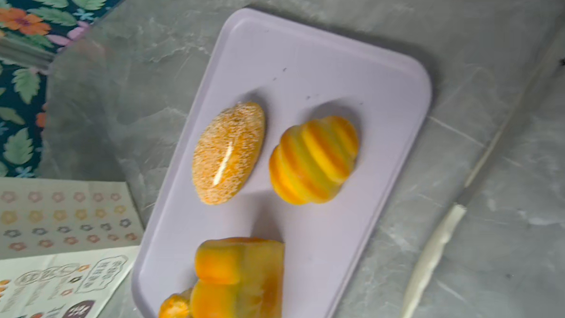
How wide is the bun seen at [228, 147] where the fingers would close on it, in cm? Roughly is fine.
6 cm.
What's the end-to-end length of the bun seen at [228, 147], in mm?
110 mm.
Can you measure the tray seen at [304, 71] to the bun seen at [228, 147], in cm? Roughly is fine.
10 cm.
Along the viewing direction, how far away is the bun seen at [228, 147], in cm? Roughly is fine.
31 cm.
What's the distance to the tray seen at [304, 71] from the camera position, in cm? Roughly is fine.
33 cm.
